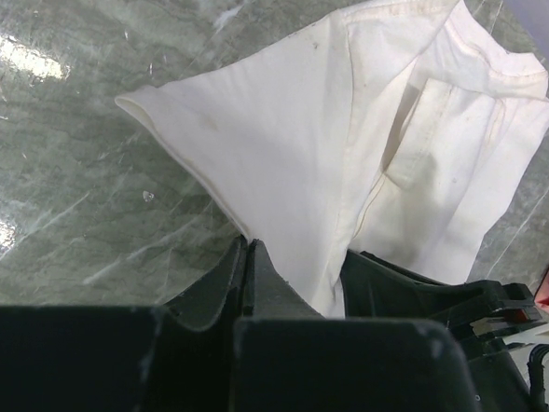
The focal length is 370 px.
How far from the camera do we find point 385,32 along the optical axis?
0.838 ft

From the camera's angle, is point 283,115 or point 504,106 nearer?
point 283,115

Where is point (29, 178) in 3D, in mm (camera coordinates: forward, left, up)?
(194, 134, 15)

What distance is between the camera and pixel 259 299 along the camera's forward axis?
85 millimetres

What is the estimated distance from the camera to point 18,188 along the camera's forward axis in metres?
0.193

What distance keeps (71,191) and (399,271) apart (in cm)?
22.8

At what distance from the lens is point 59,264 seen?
21.2cm

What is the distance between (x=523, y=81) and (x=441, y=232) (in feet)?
0.583

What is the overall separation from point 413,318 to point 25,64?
26.3 cm

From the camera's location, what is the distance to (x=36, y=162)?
0.193m

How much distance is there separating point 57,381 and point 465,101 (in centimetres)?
29.8

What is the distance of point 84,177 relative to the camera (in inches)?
8.12

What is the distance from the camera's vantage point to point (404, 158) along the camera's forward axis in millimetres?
281

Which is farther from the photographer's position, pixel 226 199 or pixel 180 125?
pixel 226 199

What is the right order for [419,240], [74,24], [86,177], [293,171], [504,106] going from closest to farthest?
1. [74,24]
2. [86,177]
3. [293,171]
4. [419,240]
5. [504,106]

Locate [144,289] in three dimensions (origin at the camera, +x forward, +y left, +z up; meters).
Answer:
(0.241, 0.087, -0.056)

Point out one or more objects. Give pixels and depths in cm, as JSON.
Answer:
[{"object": "spread sleeve", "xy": [276, 136], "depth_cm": 24.8}]

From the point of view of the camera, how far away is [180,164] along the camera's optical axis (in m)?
0.225
